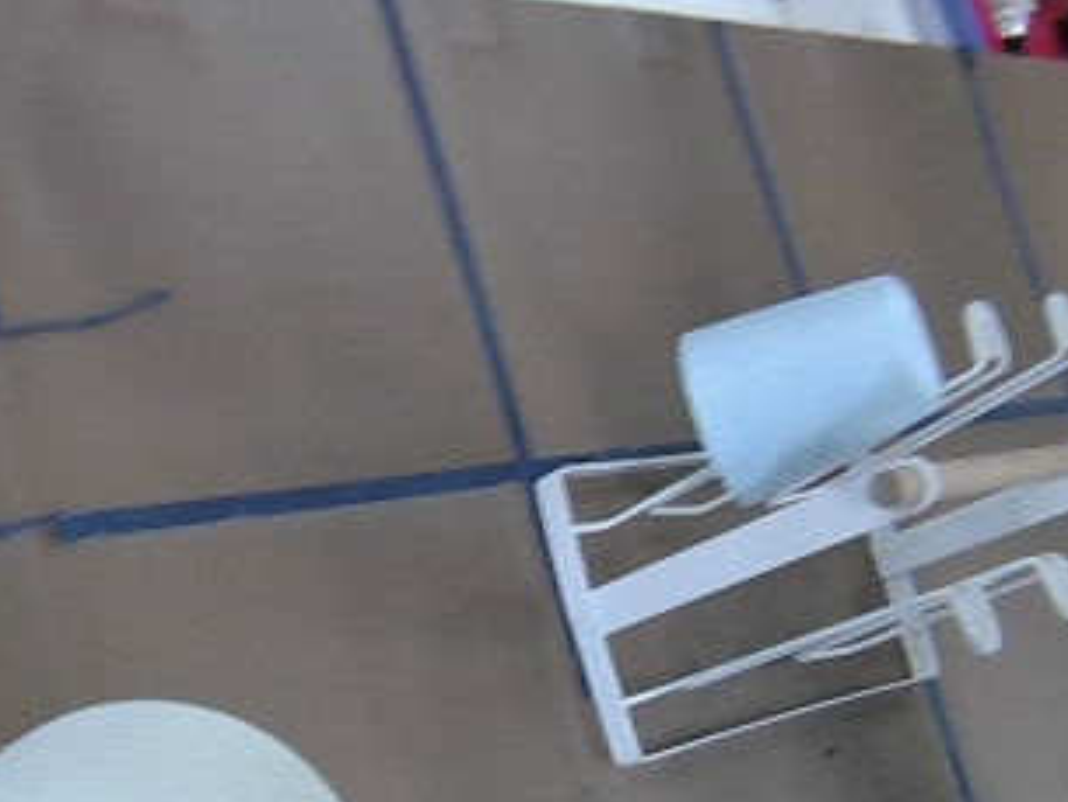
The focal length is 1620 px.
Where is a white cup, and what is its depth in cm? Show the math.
Position in the image: (803, 383)
Endpoints: (698, 424), (934, 346)
Size in pixels = √((934 − 698)² + (424 − 346)²) = 249 px
Physical size ≈ 9.5 cm
Depth = focal length × physical size ÷ size in pixels = 1620 × 9.5 ÷ 249 = 61.8 cm
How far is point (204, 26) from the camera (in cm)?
68.0
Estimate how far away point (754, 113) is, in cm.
88.7
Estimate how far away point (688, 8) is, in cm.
101.1
